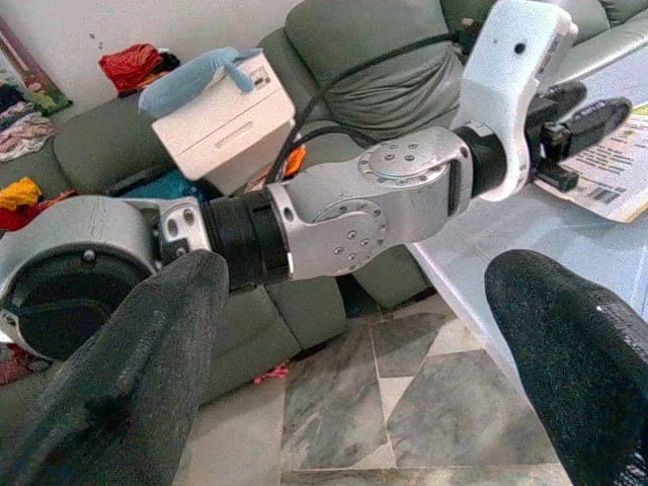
Where along the depth axis is point [491, 113], counting from the camera? Round it.
10 inches
Where along the depth axis is point [573, 236], counting from the camera? Round it.
11 inches
Where along the depth axis is point [379, 334], counting from the camera? Round it.
42 inches
Where along the depth axis is point [356, 431], counting from the camera? Round it.
37 inches
Where along the depth axis is point [453, 378], counting from the camera? Round it.
37 inches
